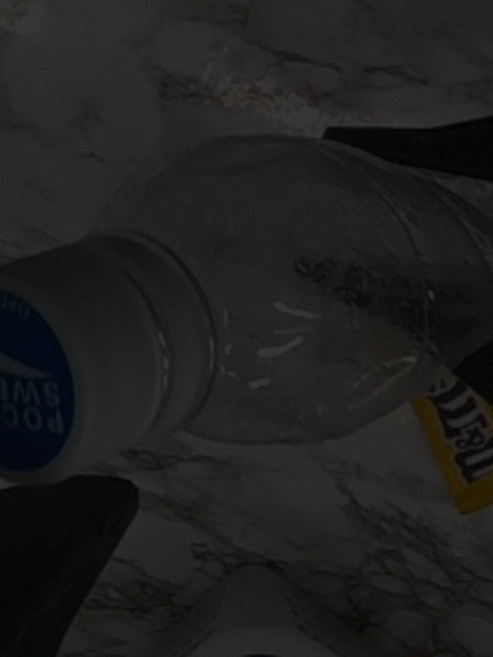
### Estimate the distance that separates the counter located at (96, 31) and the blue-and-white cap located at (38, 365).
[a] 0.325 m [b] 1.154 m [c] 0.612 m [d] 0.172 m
[a]

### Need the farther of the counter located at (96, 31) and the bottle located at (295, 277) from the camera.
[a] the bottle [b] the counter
[b]

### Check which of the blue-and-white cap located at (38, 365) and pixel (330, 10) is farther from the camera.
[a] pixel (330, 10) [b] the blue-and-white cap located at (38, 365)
[a]

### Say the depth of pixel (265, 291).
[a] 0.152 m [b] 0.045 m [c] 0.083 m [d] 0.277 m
[a]

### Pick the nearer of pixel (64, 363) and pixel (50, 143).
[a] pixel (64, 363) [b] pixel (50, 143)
[a]

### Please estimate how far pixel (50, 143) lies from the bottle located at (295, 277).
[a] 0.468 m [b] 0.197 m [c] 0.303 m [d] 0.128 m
[c]

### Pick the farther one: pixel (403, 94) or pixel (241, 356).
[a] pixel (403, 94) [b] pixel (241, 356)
[a]

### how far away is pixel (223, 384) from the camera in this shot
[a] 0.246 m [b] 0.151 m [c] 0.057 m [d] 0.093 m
[b]

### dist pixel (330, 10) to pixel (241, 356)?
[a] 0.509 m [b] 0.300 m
[b]

